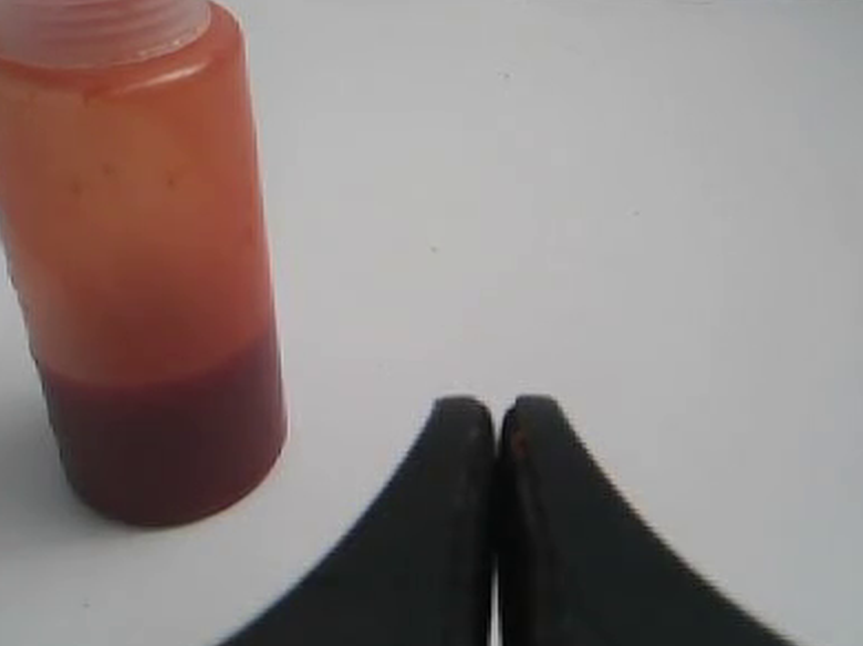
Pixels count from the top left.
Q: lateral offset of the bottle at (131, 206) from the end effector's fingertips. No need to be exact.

9 cm to the left

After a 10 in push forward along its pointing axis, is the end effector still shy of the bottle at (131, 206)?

No

